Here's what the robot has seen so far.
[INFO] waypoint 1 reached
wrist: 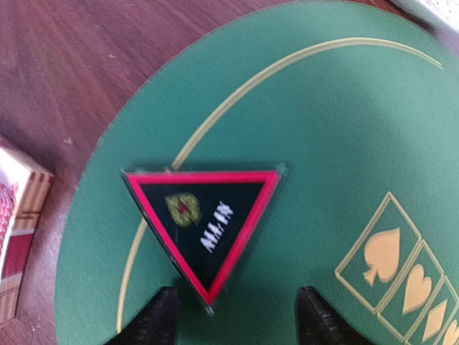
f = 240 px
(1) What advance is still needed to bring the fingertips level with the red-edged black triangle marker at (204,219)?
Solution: about 1.4 cm
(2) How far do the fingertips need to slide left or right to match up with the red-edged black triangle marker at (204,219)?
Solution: 1.3 cm left
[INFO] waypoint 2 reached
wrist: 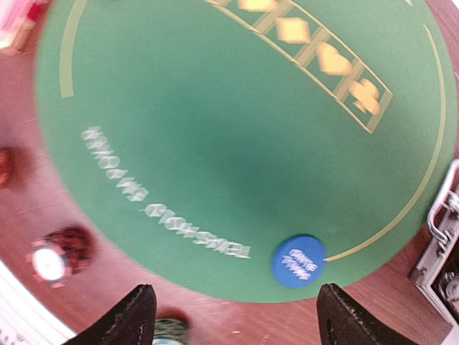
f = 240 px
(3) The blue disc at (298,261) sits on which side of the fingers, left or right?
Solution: right
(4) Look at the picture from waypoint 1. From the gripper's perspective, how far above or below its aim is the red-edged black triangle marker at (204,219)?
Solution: 3.3 cm up
